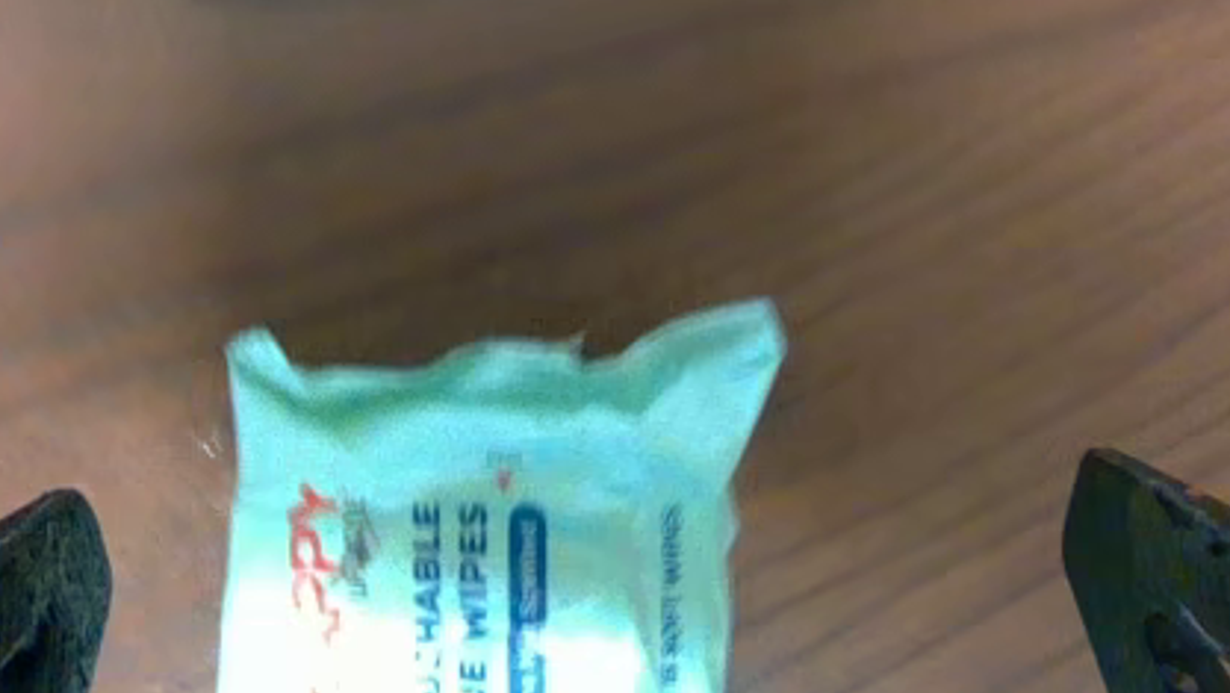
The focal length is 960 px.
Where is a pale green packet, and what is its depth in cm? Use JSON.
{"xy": [482, 535], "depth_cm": 14.2}
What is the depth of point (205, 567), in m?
0.153
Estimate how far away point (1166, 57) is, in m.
0.174
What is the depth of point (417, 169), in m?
0.164
